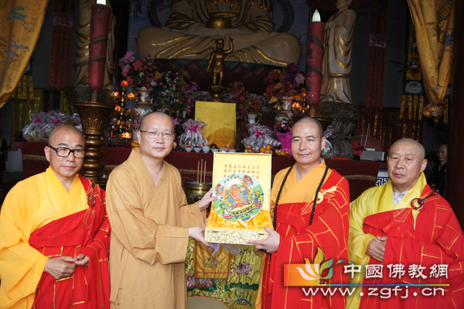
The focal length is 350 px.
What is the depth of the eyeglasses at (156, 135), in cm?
166.0
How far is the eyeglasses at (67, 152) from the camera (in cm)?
158.0
